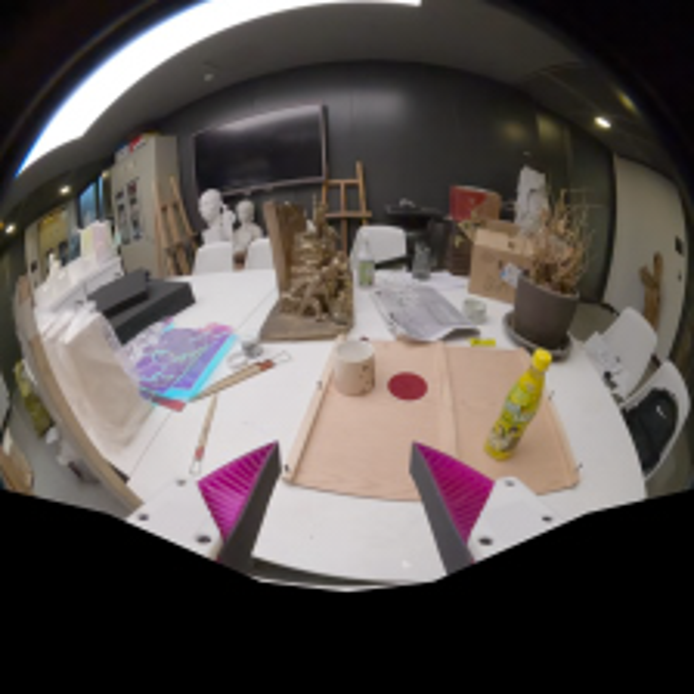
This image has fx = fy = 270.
Question: Where in the image can you see a red disc? If it isn't there, say 'n/a'.
Answer: (407, 388)

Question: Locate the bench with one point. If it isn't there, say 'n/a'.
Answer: n/a

Question: Tell me the distance between the dark pot @ (546, 308) and the spot at (354, 162). If it isn't there, say 'n/a'.
Answer: roughly 233.4 cm

Question: Tell which is farther away: the spot at (525, 518) or the wooden model. If it isn't there, say 'n/a'.
Answer: the wooden model

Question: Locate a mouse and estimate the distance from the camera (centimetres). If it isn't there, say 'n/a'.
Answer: n/a

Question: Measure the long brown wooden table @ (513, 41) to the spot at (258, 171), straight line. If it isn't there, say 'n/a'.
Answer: n/a

Question: The spot at (419, 168) or the spot at (546, 456), which one's closer?
Answer: the spot at (546, 456)

